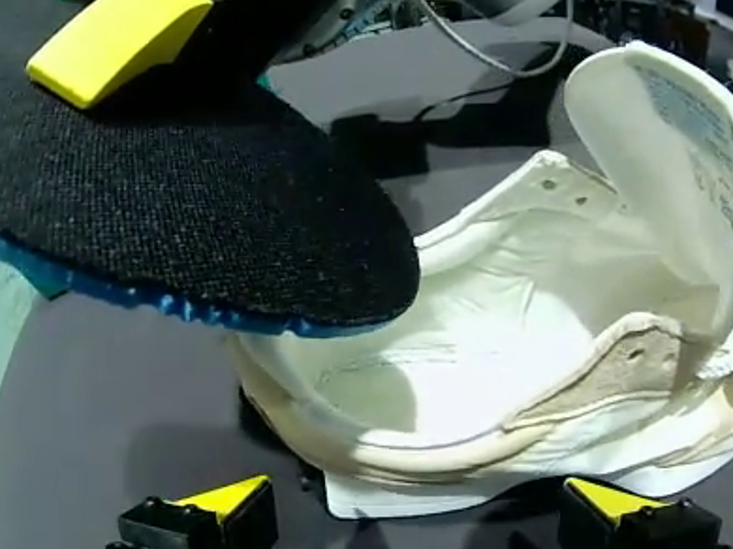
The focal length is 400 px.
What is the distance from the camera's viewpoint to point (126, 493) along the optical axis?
0.20 m

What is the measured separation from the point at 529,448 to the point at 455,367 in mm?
86

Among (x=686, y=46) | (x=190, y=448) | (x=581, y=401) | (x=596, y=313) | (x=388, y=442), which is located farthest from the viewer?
(x=686, y=46)

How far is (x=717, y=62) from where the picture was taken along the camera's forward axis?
1947 mm

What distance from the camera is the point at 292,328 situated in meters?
0.07

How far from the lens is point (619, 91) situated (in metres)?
0.08

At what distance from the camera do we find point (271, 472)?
192 millimetres

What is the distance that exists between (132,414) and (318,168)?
25.3 centimetres

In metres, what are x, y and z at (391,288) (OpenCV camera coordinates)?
(0.006, 0.003, 0.093)

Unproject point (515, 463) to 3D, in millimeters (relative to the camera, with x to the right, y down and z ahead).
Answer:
(42, 54, 100)

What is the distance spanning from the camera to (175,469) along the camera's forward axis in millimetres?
207

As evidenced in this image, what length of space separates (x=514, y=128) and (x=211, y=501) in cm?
38.7

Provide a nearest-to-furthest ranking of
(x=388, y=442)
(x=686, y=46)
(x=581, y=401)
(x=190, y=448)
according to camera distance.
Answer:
(x=581, y=401)
(x=388, y=442)
(x=190, y=448)
(x=686, y=46)

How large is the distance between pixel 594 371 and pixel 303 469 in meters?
0.16

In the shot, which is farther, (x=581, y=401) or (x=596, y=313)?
(x=596, y=313)

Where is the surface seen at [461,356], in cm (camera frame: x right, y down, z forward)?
(4.5, 3.8, 18.2)

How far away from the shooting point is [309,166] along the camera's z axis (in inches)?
3.77

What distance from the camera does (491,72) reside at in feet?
1.57

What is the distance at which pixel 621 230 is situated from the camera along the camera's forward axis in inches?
5.17

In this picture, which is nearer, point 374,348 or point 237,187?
point 237,187

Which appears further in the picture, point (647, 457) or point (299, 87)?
point (299, 87)

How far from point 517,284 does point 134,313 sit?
0.32 m

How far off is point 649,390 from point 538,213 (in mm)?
74
